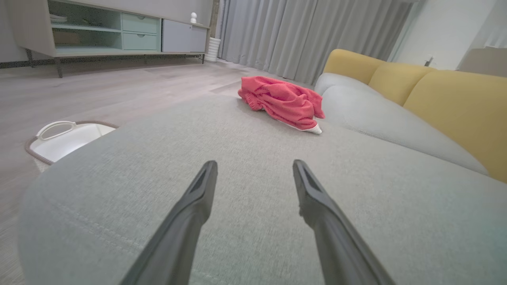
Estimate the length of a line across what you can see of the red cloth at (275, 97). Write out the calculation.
Real span ≈ 19.8 cm
Edges: (241, 83), (324, 117)
Span in pixels = √((324 - 241)² + (117 - 83)²) = 90 px
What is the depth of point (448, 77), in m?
1.119
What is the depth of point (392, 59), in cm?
286.7
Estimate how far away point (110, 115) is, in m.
1.048
